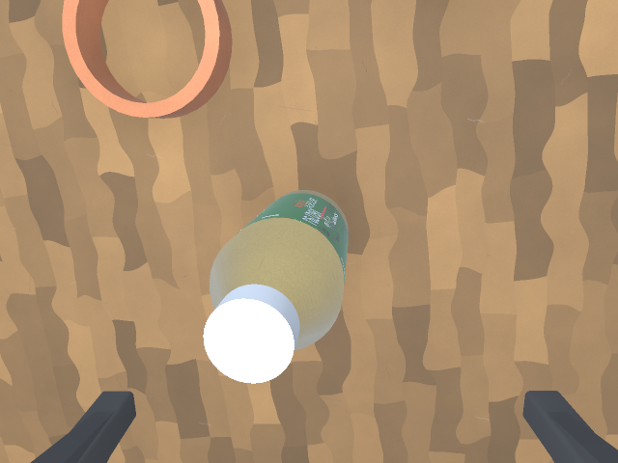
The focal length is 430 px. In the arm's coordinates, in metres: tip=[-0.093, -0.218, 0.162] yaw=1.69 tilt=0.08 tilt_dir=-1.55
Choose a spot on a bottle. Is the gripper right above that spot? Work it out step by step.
Bottle: pixel (276, 286)
Going straight down, the gripper lands at: (338, 302)
Offset right in the picture ≈ -0.020 m
Offset up in the picture ≈ 0.017 m
Picture right, in the arm's axes = (cos(yaw), sin(yaw)) = (cos(1.69), sin(1.69)) = (-0.119, 0.993)
Picture up, in the arm's axes = (-sin(yaw), cos(yaw)) = (-0.993, -0.119)
Move = offset right × picture right + offset up × picture up = -0.020 × (-0.119, 0.993) + 0.017 × (-0.993, -0.119) = (-0.015, -0.022) m
Goal = tip + move = (-0.093, -0.218) + (-0.015, -0.022) = (-0.108, -0.240) m
Length of the move = √((-0.015)² + (-0.022)²) = 0.027 m
Lined up (within 0.02 m)? 0.027 ≥ 0.02, so no
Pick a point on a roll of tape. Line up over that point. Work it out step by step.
Roll of tape: pixel (107, 87)
Going straight down, the gripper lands at: (338, 302)
Offset right in the picture ≈ -0.140 m
Offset up in the picture ≈ 0.096 m
Picture right, in the arm's axes = (cos(yaw), sin(yaw)) = (cos(1.69), sin(1.69)) = (-0.119, 0.993)
Picture up, in the arm's axes = (-sin(yaw), cos(yaw)) = (-0.993, -0.119)
Move = offset right × picture right + offset up × picture up = -0.140 × (-0.119, 0.993) + 0.096 × (-0.993, -0.119) = (-0.079, -0.150) m
Goal = tip + move = (-0.093, -0.218) + (-0.079, -0.150) = (-0.172, -0.368) m
Length of the move = √((-0.079)² + (-0.150)²) = 0.170 m
Lined up before the move (within 0.02 m)? 0.170 ≥ 0.02, so no
